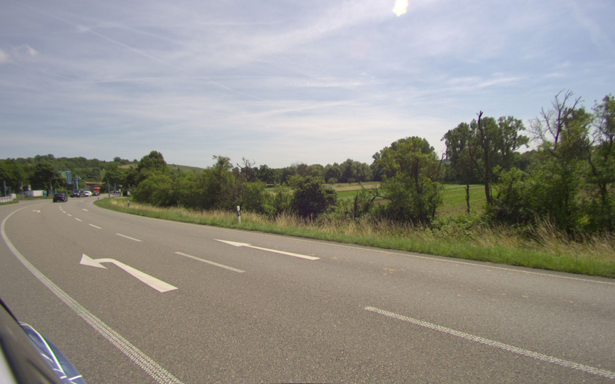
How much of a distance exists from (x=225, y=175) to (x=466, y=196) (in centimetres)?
2241

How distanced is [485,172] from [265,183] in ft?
50.4

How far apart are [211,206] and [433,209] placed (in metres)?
22.2

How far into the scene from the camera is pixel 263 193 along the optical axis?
2294cm

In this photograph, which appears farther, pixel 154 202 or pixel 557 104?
pixel 154 202

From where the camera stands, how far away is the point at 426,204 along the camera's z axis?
15.6m

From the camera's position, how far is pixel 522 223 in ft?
43.6

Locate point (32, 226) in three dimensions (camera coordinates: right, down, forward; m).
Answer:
(-14.33, 1.81, 16.95)

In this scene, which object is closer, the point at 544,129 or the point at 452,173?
the point at 544,129

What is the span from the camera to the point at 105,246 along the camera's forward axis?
32.0ft

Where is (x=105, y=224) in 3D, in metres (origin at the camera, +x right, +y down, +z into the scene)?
(-10.88, 1.80, 17.59)

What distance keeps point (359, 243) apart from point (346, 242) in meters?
0.42

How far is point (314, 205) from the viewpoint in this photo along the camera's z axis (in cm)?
1950

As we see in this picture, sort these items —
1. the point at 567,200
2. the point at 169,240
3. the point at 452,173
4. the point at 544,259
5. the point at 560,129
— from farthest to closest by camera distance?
the point at 452,173 → the point at 560,129 → the point at 567,200 → the point at 169,240 → the point at 544,259

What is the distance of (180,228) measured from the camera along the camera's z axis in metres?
15.0

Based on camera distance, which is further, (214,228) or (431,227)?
(431,227)

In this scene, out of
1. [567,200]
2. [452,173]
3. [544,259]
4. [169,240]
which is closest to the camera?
[544,259]

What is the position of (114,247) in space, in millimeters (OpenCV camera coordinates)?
(-5429, 1590, 9194)

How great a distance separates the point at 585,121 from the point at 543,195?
3.32m

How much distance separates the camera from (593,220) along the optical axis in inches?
478

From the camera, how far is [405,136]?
15346 millimetres

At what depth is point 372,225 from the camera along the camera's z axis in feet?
53.6

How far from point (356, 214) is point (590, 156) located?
10690 mm
